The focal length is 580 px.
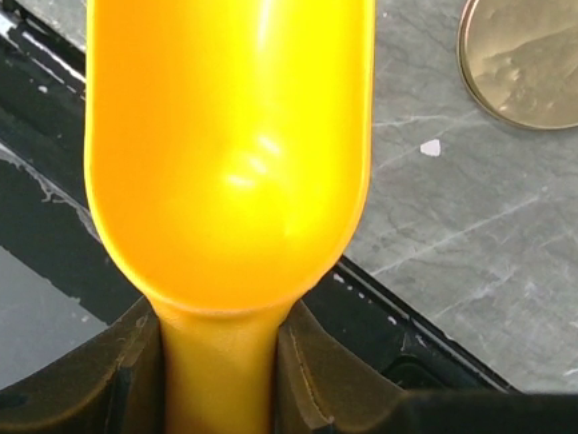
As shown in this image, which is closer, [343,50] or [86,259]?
[343,50]

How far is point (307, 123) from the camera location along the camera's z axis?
12.5 centimetres

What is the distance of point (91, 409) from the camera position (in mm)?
67

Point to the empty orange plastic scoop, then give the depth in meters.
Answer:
(232, 102), 0.126 meters

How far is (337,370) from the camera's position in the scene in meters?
0.088

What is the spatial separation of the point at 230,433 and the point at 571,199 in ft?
0.810

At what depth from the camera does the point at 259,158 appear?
126mm

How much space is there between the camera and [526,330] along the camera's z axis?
32.1 cm

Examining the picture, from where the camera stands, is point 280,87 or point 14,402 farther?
point 280,87

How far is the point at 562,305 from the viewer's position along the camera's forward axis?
31.5 cm

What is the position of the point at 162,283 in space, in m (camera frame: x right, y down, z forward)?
(-0.025, 0.013, 0.111)

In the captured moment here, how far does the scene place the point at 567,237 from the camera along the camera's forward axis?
0.997ft

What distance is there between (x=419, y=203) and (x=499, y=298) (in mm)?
68

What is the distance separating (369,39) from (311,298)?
0.727 ft

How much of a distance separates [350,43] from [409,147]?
0.183 m

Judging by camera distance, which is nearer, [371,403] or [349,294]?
[371,403]

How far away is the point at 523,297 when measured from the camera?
1.036 feet

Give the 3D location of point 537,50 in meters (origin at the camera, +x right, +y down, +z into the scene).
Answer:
(0.112, -0.075, 0.270)
